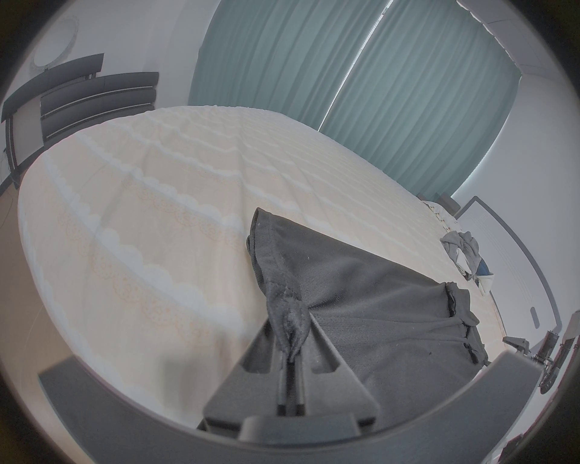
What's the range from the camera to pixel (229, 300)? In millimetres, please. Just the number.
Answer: 101
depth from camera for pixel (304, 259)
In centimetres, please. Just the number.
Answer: 14.7
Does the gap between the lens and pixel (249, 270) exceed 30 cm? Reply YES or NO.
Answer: NO
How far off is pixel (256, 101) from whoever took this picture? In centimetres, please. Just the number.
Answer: 131.3
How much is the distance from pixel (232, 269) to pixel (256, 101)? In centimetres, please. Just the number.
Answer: 185.7
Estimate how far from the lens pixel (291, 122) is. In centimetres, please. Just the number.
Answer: 88.1
